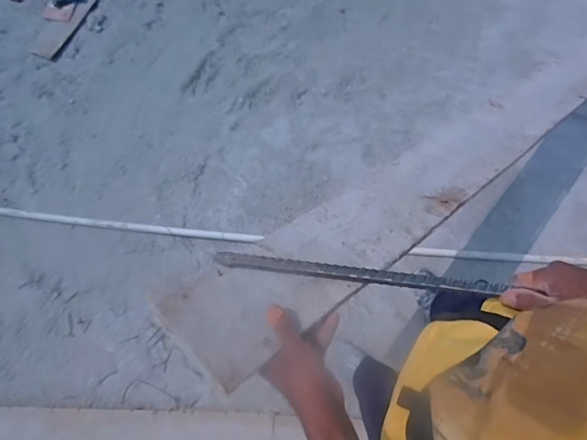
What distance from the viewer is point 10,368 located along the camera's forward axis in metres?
1.424

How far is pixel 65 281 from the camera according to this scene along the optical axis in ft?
5.016

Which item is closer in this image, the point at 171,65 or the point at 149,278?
the point at 149,278

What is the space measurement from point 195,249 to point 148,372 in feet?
1.455

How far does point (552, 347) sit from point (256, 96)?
60.98 inches

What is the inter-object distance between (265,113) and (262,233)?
505 mm

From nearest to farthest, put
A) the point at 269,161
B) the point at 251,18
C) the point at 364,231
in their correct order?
the point at 364,231 → the point at 269,161 → the point at 251,18

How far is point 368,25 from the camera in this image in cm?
186.0

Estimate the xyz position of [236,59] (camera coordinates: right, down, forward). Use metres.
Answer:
(-0.237, -0.669, 1.779)

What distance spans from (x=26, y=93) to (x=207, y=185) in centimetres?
86.5

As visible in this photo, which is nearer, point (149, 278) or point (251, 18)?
point (149, 278)

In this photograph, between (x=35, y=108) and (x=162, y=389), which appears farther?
(x=35, y=108)

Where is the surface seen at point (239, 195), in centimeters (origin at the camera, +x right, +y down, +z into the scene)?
(-20.9, -9.4, 164.6)

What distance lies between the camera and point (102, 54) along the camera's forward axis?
1794 millimetres

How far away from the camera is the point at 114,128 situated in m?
1.717

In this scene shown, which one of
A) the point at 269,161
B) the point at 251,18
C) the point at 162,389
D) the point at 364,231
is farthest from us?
the point at 251,18

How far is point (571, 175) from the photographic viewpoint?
155.7cm

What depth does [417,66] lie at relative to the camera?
1778mm

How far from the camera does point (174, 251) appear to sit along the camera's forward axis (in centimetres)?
154.0

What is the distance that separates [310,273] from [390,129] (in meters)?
1.227

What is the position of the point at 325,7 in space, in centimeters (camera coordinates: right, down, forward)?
(13.7, -91.7, 184.3)

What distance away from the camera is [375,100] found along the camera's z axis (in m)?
1.720

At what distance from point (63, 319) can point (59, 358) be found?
5.02 inches
